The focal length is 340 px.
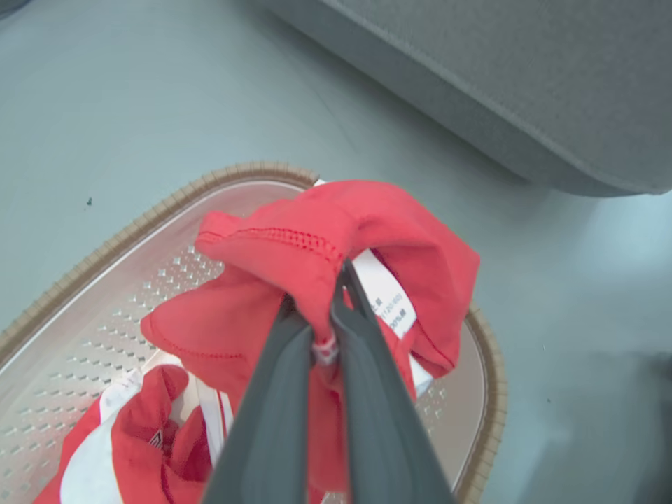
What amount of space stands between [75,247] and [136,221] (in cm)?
20.4

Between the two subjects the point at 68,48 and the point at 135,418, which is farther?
the point at 68,48

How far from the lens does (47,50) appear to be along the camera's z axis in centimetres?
40.9

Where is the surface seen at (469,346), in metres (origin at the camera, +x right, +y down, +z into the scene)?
(0.081, 0.058, 0.209)

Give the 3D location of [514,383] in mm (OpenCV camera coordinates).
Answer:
(182, 134, 351)

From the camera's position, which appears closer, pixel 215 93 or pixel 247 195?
pixel 247 195

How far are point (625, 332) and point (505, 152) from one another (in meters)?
0.254

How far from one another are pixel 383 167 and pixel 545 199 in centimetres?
21.2

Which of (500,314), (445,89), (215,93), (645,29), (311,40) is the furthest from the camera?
(311,40)

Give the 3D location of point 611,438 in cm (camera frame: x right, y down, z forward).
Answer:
(28.2, 19.2, 34.5)

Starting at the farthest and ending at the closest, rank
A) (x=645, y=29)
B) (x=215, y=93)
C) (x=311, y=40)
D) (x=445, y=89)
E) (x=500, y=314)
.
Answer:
(x=311, y=40), (x=215, y=93), (x=500, y=314), (x=445, y=89), (x=645, y=29)

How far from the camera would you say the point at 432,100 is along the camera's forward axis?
0.359 meters

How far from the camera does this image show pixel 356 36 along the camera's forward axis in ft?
1.139

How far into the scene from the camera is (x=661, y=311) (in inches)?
15.82

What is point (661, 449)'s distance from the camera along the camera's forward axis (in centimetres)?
34.7

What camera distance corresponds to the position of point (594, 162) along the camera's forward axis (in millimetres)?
289

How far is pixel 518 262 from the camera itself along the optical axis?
1.306 feet

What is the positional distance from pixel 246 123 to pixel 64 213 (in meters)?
0.220

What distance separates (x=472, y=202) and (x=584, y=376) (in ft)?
0.738

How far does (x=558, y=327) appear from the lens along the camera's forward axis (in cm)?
37.8

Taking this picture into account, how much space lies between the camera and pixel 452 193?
41.9cm

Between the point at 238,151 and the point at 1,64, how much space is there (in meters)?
0.321

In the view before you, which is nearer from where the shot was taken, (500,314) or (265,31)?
(500,314)
